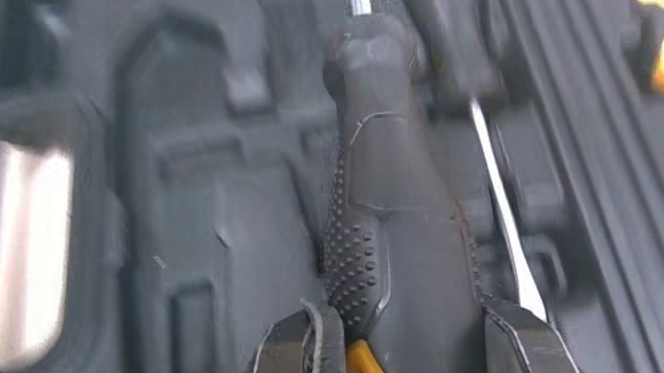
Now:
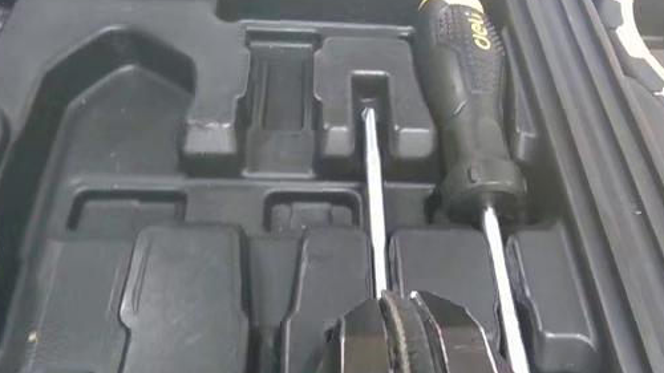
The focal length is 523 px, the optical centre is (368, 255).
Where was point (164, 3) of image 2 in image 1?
out of view
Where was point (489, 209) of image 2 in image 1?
[474, 102]
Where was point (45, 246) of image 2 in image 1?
[150, 198]
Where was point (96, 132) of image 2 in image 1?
[159, 103]
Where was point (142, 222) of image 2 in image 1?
[213, 167]
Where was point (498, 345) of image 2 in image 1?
[492, 218]
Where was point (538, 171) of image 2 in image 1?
[513, 67]
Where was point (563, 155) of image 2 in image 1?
[531, 50]
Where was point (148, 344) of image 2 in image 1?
[242, 255]
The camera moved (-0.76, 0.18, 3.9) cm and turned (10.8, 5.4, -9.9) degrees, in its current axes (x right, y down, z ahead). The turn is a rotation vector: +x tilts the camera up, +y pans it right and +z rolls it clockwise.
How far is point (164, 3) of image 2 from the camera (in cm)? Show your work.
Match in image 1: out of view, so can't triangulate
Depth by eye ≈ 15.8 cm
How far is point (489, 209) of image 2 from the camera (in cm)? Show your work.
Match in image 1: (474, 102)
Lens distortion: small
Corrected for the turn = (474, 102) rotated by (-10.8, -5.4, 9.9) degrees = (436, 221)
Parallax in x = 436 − 489 = -53 px
Pixels from centre = 436 − 368 = 68 px
Depth = (focal length × move right − pixels from centre × move ahead) ÷ parallax = (523 × (-0.76) − 68 × 3.9) ÷ (-53) = (-397.48 − 265.2) ÷ (-53) = -662.68 ÷ (-53) = 12.5 cm
